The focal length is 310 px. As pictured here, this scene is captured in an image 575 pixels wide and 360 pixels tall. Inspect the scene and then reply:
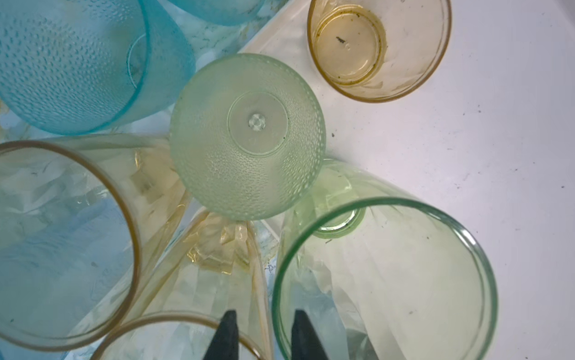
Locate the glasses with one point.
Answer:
[246,133]

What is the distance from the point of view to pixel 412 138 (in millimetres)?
251

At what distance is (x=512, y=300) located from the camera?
28.5cm

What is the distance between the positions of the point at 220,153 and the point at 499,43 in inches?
8.85

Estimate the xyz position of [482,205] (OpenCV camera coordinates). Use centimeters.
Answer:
(15.6, 1.8, 26.5)

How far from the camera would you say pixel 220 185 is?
15.3 cm

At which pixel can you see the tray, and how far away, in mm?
(517, 180), 261 mm

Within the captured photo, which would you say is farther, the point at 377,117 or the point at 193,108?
the point at 377,117

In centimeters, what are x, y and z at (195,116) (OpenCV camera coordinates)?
(-4.5, -2.9, 14.4)

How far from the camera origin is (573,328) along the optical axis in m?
0.29

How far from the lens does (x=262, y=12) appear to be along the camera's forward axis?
0.23 metres

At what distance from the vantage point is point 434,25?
0.17 meters

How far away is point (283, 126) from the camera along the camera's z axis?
5.81 inches

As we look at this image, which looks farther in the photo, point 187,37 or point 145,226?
point 187,37

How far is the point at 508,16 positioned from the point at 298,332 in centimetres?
26.3

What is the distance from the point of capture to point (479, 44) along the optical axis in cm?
23.5

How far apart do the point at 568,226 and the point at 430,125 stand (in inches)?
5.42

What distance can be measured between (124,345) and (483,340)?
0.15 m
